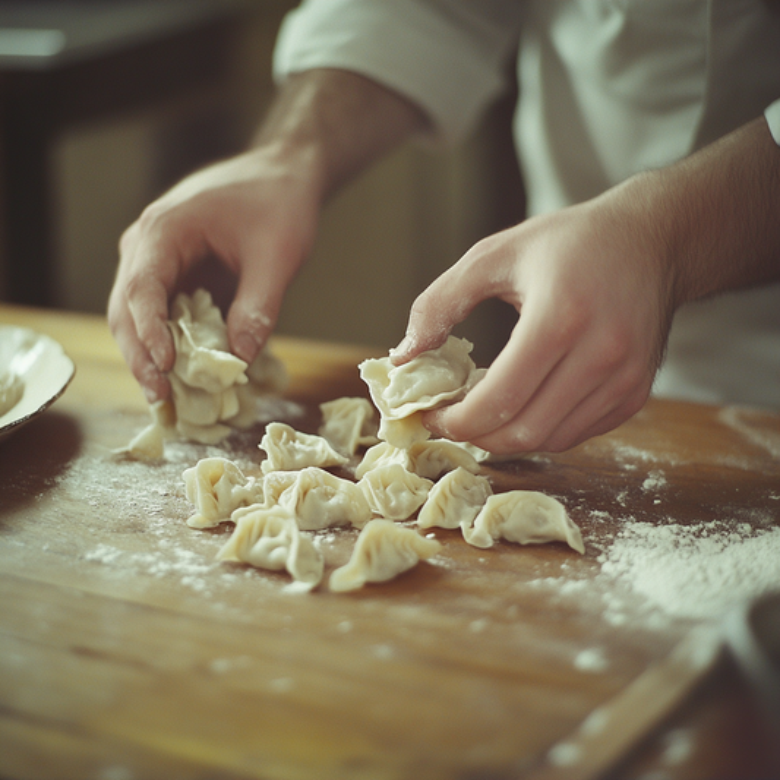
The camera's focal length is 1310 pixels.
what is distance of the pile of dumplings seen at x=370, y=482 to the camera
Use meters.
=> Its depth is about 0.68 m.
